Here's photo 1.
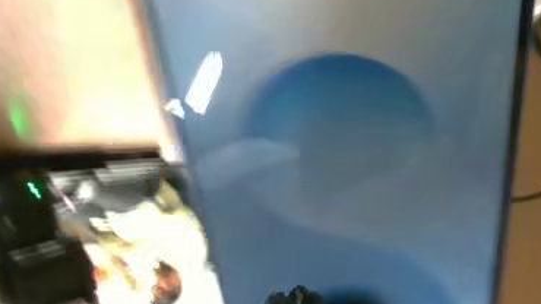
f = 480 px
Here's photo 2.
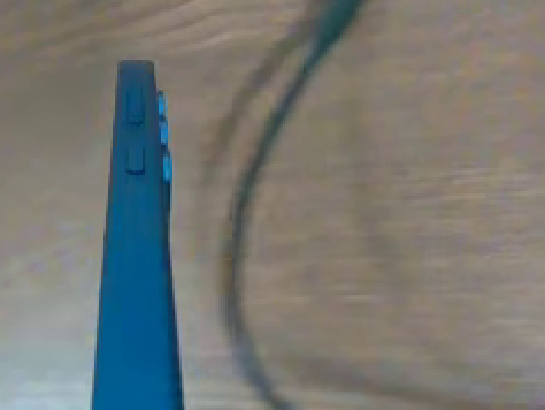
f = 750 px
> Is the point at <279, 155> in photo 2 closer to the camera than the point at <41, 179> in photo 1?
Yes.
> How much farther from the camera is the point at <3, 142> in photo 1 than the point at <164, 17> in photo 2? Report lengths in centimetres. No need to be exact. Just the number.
16
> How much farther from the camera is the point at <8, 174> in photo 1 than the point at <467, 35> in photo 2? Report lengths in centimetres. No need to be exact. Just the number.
24
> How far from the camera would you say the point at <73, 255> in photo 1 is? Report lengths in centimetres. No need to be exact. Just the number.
50
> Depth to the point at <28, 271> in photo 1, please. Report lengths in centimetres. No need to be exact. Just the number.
47
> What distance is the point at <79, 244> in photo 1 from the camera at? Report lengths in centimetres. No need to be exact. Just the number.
51
